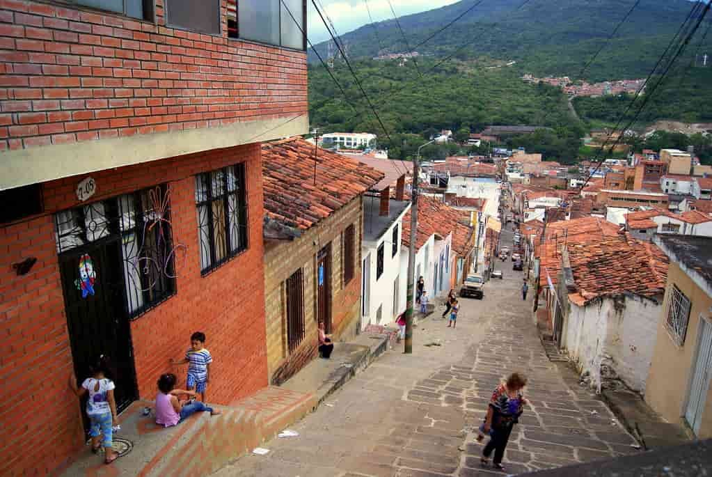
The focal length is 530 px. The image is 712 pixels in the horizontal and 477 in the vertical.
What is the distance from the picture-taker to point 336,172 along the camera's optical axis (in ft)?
40.3

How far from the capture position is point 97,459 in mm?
4719

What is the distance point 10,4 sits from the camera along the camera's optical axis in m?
3.23

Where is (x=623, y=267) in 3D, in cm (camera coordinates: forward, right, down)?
(1375, 696, 74)

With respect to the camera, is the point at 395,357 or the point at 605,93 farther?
the point at 605,93

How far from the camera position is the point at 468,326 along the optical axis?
2034 centimetres

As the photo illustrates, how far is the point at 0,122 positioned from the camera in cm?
322

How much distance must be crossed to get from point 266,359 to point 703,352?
6.27 meters

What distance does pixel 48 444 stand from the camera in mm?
4410

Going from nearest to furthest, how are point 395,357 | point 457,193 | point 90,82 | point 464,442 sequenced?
point 90,82 < point 464,442 < point 395,357 < point 457,193

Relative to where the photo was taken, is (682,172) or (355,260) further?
(682,172)

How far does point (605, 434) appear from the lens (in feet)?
25.9

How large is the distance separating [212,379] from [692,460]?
6382mm

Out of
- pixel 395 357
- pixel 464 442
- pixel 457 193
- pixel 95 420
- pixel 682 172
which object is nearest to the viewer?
pixel 95 420

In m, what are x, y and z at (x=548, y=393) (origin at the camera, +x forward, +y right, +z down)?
(10.41, 3.80, 3.04)

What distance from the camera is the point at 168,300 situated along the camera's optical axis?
6.01m

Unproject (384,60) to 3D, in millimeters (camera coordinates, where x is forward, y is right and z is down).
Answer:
(40031, 2163, -13503)

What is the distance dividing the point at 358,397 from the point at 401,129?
34482 mm

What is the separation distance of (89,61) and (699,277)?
22.8ft

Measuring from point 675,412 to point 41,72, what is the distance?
345 inches

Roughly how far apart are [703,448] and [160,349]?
553cm

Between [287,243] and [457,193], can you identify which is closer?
[287,243]

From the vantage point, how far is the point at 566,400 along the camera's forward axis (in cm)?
984
